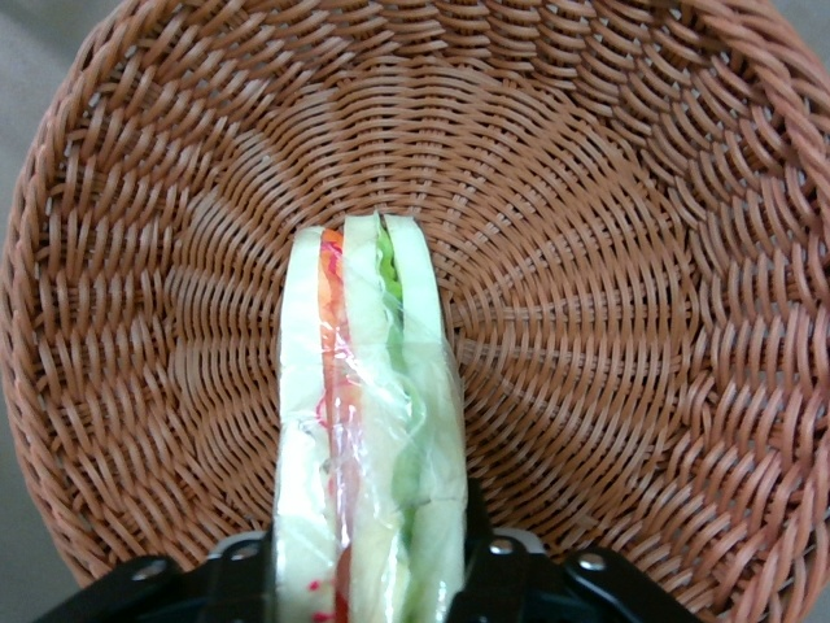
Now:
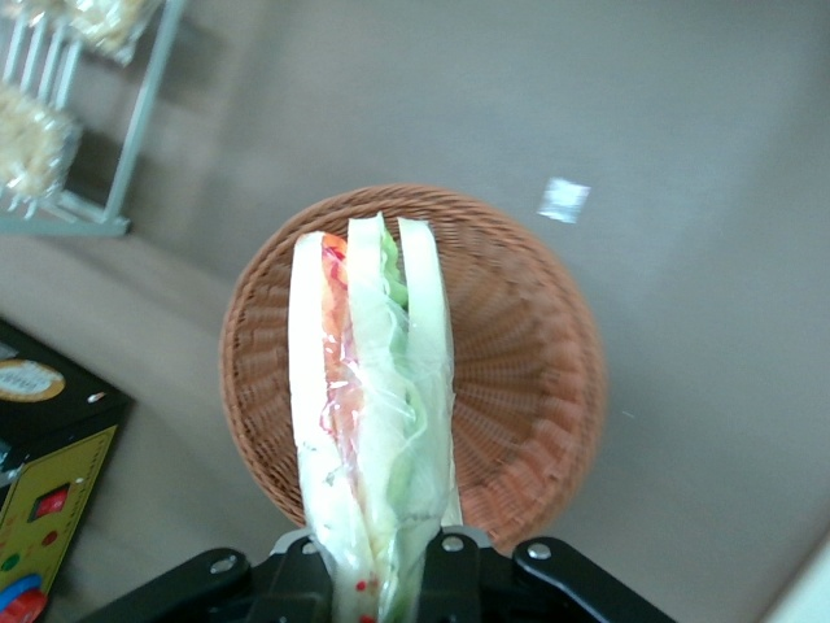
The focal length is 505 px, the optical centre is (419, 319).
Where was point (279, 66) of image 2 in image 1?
out of view
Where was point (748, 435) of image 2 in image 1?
out of view
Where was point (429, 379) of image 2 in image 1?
moved
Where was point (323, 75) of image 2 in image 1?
out of view
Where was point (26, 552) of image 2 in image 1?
out of view
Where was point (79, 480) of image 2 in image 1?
out of view
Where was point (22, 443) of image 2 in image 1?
out of view
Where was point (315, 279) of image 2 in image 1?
moved
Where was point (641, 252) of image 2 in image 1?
out of view
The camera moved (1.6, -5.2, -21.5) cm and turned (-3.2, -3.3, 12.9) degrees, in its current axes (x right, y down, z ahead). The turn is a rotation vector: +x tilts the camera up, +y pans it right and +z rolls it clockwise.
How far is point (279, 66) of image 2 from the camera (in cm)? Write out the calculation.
Same point in image 1: out of view, so can't triangulate
Depth ≈ 42.0 cm
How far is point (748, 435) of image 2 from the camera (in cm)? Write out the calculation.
Same point in image 1: out of view, so can't triangulate
Depth ≈ 38.7 cm
